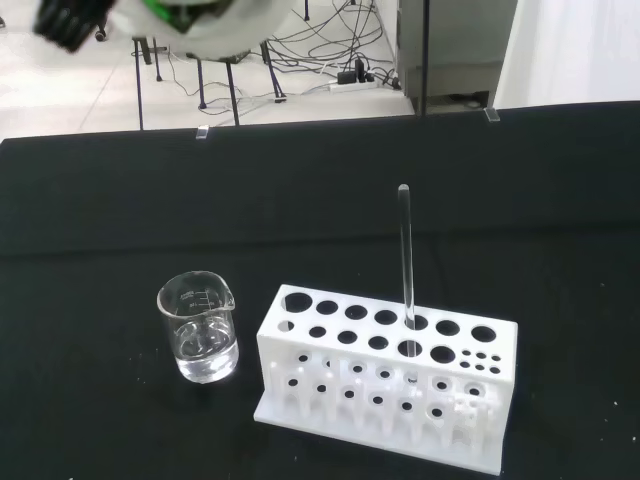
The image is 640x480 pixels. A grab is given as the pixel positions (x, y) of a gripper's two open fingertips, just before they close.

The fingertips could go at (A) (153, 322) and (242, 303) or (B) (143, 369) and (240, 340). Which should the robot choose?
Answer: A

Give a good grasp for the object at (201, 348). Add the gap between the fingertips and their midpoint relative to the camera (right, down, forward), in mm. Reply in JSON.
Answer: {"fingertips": [[151, 325], [242, 300]], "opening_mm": 90, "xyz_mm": [-124, 72, 608]}

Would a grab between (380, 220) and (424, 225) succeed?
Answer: Yes

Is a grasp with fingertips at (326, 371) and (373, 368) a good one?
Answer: No

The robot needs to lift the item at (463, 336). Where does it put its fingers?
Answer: [[383, 229], [390, 208]]

